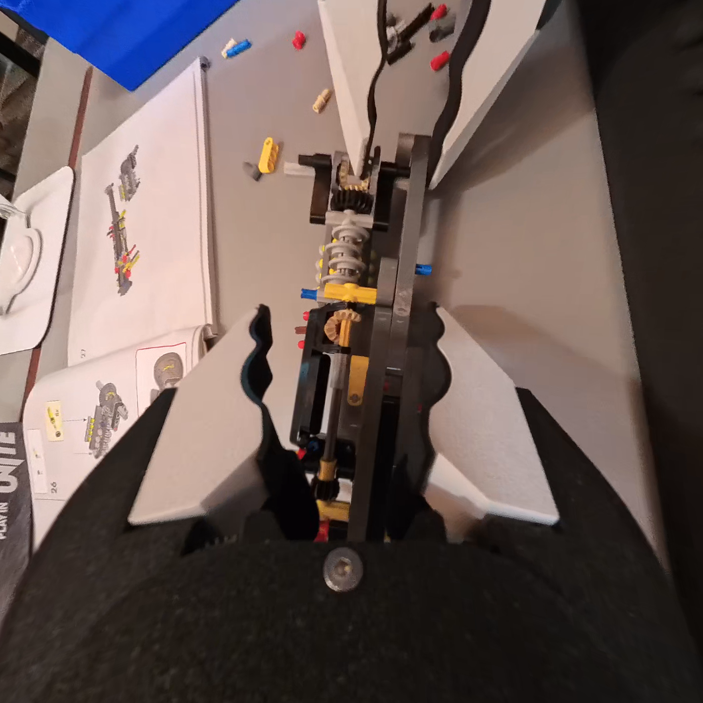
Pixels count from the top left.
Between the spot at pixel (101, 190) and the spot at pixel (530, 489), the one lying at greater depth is the spot at pixel (101, 190).
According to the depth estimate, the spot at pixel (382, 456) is 0.140 metres from the camera.
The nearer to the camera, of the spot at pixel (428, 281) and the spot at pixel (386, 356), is the spot at pixel (386, 356).
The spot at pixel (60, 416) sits 0.262 metres from the camera.
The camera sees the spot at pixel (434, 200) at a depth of 0.174 metres.
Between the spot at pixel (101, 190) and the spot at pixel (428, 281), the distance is 0.374 metres.
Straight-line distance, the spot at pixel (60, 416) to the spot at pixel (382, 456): 0.280 metres.
